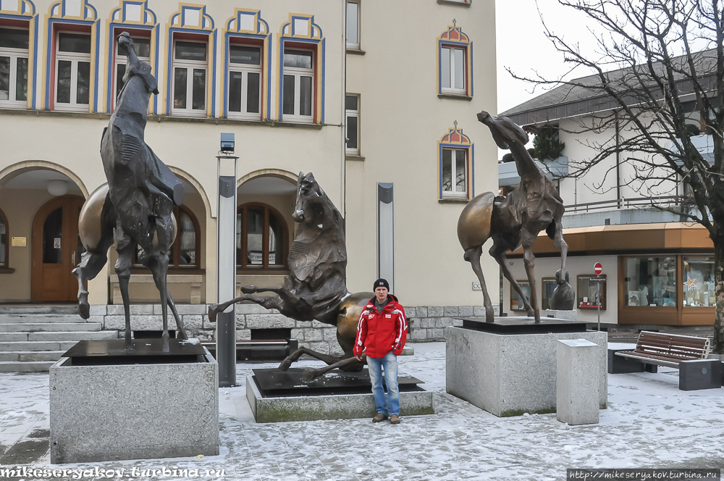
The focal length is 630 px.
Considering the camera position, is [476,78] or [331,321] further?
[476,78]

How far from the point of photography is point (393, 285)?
1295cm

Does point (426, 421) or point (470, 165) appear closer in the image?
point (426, 421)

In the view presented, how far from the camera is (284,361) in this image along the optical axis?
838 cm

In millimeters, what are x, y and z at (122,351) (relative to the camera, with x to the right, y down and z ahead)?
(-2246, 1043, 5914)

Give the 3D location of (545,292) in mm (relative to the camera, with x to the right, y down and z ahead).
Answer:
(7798, 2199, 26766)

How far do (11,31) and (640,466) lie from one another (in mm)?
15648

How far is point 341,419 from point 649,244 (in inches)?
762

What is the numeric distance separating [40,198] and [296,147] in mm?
7052

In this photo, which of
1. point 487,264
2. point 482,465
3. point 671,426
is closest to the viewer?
point 482,465

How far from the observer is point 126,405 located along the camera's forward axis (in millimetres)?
5617

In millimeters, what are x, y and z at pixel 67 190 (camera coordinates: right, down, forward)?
(-7592, -1298, 16250)

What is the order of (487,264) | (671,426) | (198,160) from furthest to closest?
(487,264) → (198,160) → (671,426)

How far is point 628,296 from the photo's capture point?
2416 cm

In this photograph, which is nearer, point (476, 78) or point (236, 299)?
point (236, 299)

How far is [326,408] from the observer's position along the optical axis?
285 inches

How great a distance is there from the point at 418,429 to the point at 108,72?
1163 centimetres

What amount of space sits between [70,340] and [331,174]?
6874 millimetres

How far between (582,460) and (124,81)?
570cm

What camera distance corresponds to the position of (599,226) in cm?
2484

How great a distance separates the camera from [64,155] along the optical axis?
46.1 ft

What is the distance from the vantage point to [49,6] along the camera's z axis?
14.2 metres

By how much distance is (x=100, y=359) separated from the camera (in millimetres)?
5746
